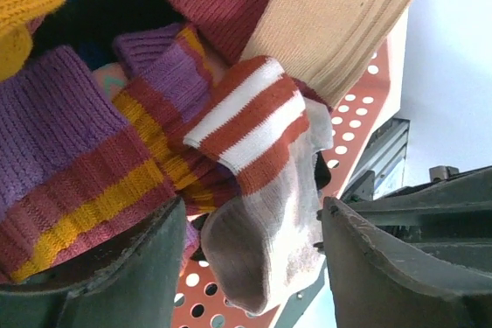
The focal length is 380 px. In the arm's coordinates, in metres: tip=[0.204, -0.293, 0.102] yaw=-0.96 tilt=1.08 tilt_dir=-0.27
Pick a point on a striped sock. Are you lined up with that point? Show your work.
Striped sock: at (261, 233)
Going straight down, the gripper lands at: (242, 203)
Error right in the image: about 0.006 m
Error up in the image: about -0.014 m
Image right, in the arm's axes = (cos(yaw), sin(yaw)) = (cos(-0.96), sin(-0.96)) = (0.574, -0.819)
Image up, in the arm's axes = (-sin(yaw), cos(yaw)) = (0.819, 0.574)
Move = error right * image right + error up * image up = 0.006 * (0.574, -0.819) + (-0.014) * (0.819, 0.574) = (-0.008, -0.013) m
Goal = tip + move = (0.204, -0.293) + (-0.008, -0.013) = (0.196, -0.306) m
Distance to move = sqrt((-0.008)^2 + (-0.013)^2) = 0.015 m
Lined up (within 0.02 m)? 0.015 < 0.02, so yes
